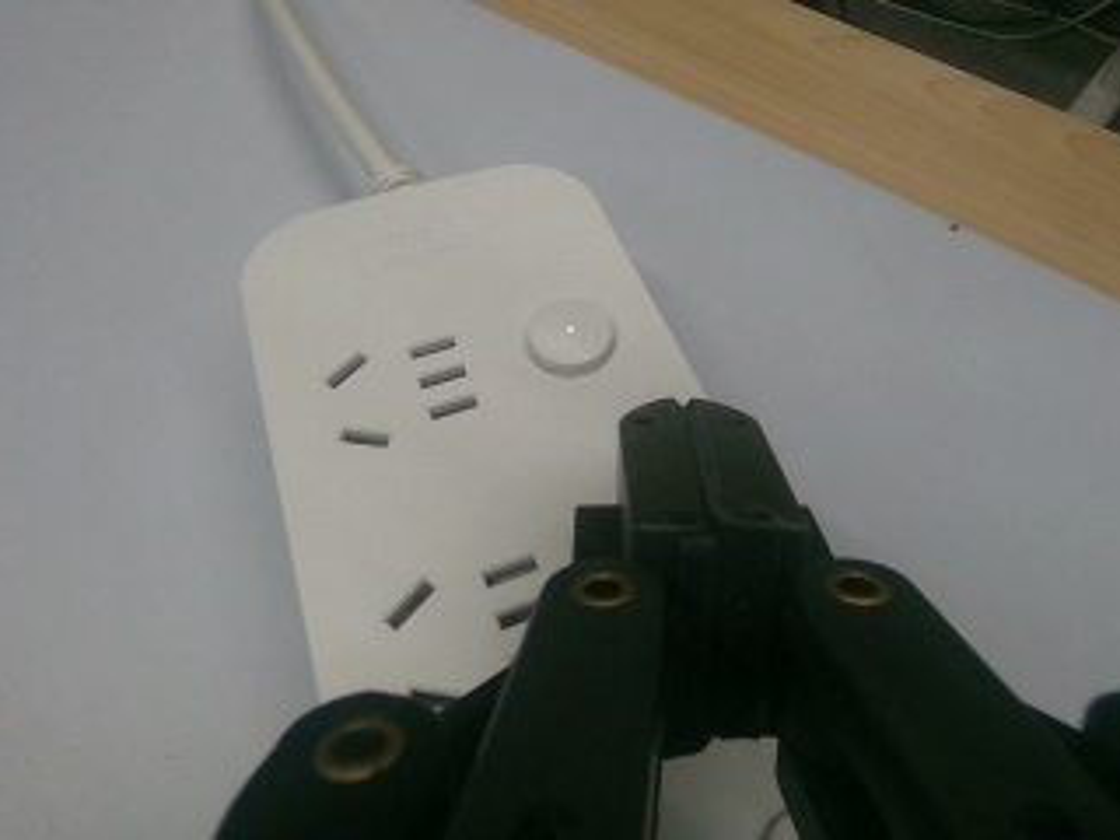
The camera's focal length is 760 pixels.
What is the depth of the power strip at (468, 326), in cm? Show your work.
Physical size ≈ 6.7 cm
Opposite edges: (258, 367), (646, 293)
Apparent size = sqrt((646 - 258)^2 + (367 - 293)^2) = 395 px
Depth = focal length * physical size / apparent size = 760 * 6.7 / 395 = 12.9 cm
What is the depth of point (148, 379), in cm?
16.2
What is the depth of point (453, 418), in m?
0.121
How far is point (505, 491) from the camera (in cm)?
11.4
